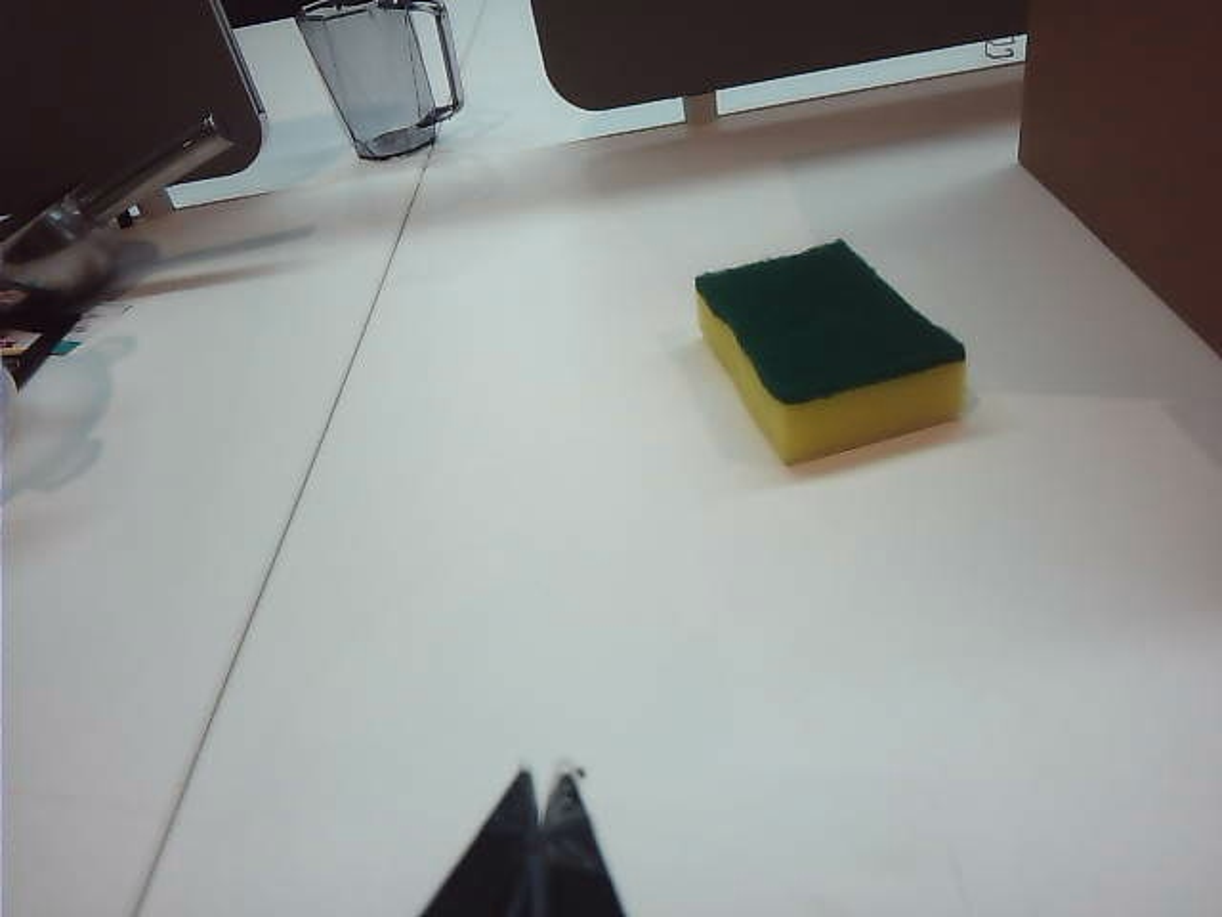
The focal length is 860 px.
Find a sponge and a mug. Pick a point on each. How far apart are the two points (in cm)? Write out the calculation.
Sponge: at (835, 348), depth ≈ 31.7 cm
Mug: at (384, 73), depth ≈ 61.9 cm
Gap in the image plane ≈ 34.1 cm
Depth gap = 61.9 − 31.7 = 30.2 cm
Straight-line distance = √(gap in the image plane² + depth gap²) = √(34.1² + 30.2²) = 45.6 cm
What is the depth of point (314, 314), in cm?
46.9
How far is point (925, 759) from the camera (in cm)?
21.7
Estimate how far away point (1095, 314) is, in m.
0.36
